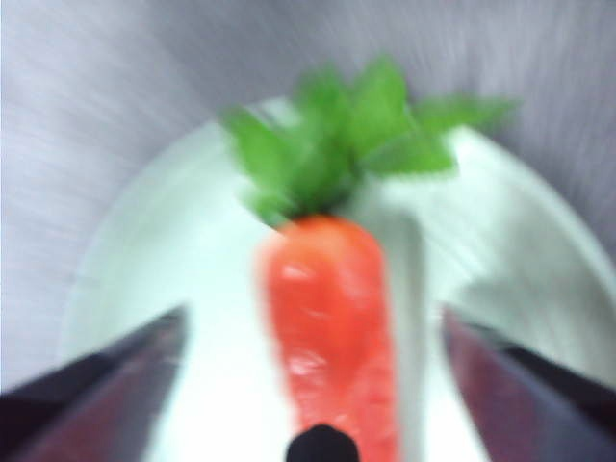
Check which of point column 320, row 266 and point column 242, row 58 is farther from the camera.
point column 242, row 58
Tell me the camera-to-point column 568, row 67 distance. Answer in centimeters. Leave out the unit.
14.8
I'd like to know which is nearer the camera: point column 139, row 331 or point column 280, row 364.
point column 139, row 331
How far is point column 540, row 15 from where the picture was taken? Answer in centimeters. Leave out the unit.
15.3
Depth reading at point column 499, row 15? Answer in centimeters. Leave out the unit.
15.8
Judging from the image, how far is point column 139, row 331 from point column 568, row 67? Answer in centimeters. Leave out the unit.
15.8
